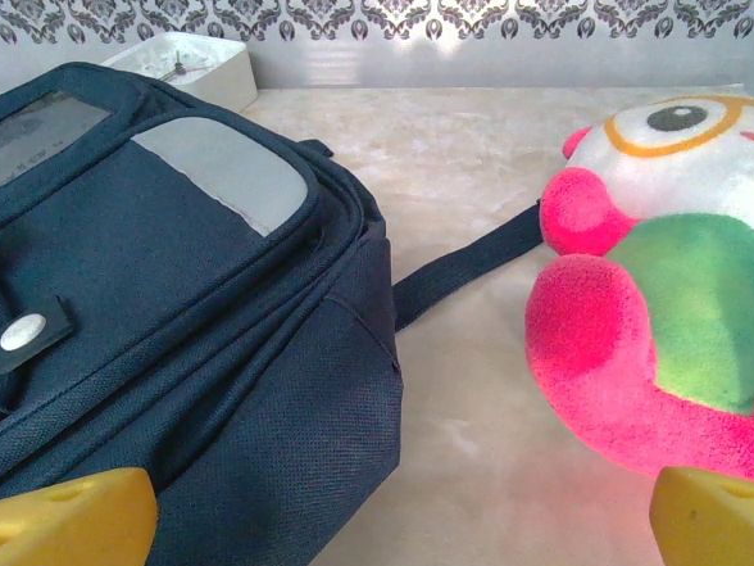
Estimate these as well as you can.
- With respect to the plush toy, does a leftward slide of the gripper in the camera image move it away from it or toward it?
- away from it
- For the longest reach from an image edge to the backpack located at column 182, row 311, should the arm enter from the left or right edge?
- right
